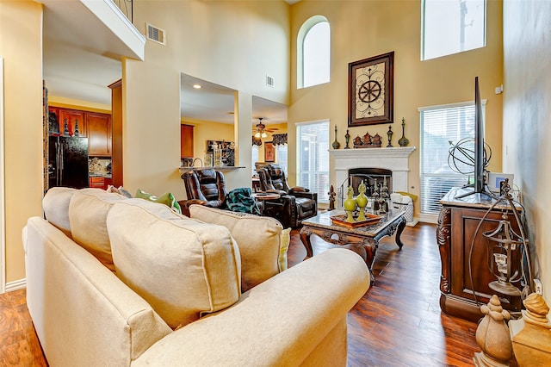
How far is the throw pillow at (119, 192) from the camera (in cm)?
225.5
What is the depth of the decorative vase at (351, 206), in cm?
285.2
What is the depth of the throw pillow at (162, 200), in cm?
189.7
